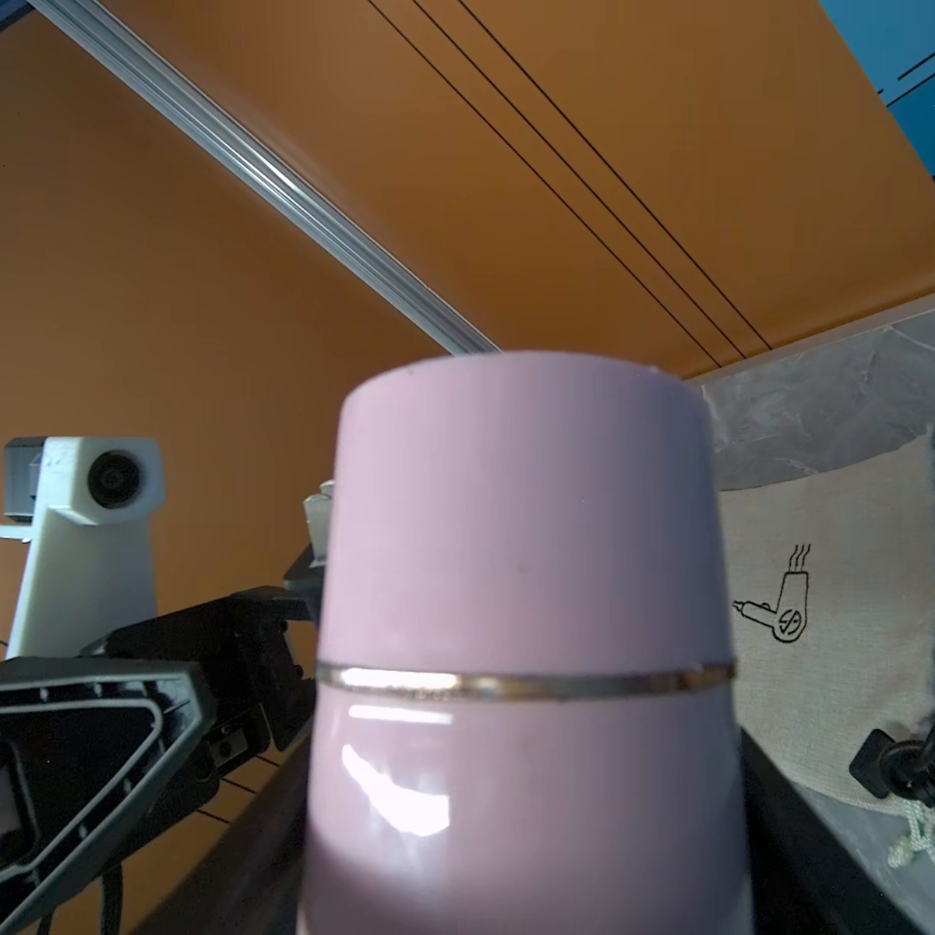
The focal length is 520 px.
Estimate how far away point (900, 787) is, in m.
0.24
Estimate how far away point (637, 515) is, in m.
0.07
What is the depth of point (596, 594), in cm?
6.3
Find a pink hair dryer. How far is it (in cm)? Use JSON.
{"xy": [526, 767], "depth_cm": 5.9}
